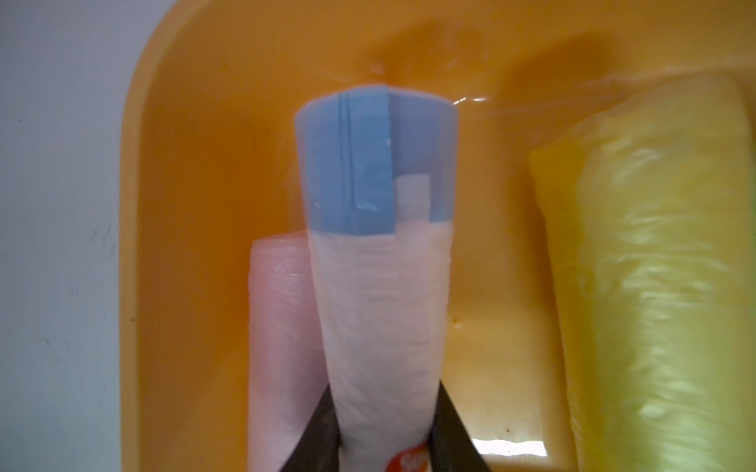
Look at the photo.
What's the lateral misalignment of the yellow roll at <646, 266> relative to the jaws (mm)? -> Right 81 mm
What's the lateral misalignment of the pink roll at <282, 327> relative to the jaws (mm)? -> Left 37 mm
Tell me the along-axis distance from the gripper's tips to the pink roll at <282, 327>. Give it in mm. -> 12 mm
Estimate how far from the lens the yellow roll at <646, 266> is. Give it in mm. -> 80 mm
